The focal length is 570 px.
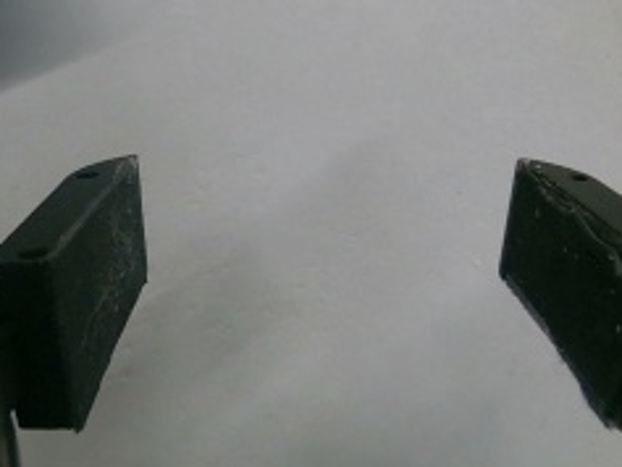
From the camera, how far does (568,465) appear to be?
0.459ft

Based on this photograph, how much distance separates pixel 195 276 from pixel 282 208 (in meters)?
0.029

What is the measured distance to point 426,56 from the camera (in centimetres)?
17.7

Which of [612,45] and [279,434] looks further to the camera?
[612,45]

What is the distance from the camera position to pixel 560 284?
0.093m

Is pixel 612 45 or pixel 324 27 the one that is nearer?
pixel 324 27

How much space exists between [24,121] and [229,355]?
0.079 meters

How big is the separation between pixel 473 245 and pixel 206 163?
7.5 centimetres

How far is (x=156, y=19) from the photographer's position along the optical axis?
0.161m

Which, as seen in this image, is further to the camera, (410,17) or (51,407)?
(410,17)

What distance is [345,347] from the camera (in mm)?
139

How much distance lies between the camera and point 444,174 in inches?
6.41

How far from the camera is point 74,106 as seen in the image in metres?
0.146

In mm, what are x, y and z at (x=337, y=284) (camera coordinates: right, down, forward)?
(6, 13, 144)

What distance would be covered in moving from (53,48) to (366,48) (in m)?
0.090

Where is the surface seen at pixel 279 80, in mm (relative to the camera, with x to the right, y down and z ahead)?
(-9, -44, 163)

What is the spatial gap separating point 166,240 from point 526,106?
0.118 m

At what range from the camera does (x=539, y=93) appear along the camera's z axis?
0.182 meters

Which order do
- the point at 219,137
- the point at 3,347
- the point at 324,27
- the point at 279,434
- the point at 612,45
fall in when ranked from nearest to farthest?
the point at 3,347 → the point at 279,434 → the point at 219,137 → the point at 324,27 → the point at 612,45

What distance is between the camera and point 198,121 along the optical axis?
0.499ft

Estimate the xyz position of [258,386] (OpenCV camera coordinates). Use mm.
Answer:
(-12, 35, 131)

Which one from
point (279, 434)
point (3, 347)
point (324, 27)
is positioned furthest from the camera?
point (324, 27)

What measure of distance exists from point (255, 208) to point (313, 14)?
0.069m
